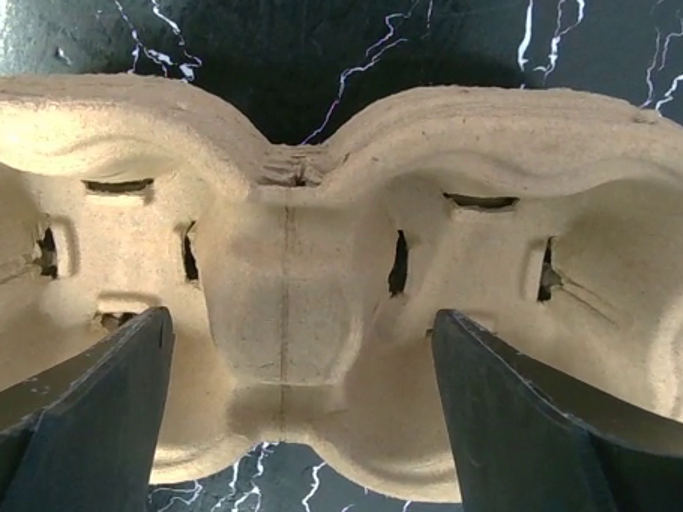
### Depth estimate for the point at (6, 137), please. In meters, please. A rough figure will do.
It's about 0.12 meters away.

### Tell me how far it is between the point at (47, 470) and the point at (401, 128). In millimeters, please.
My estimate is 91 millimeters.

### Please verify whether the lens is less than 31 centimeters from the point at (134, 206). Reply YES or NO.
YES.

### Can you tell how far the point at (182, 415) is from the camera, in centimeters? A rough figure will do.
Maybe 16 centimeters.

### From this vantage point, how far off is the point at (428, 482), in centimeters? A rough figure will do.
Estimated at 16 centimeters.

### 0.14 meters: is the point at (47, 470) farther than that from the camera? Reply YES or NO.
NO.

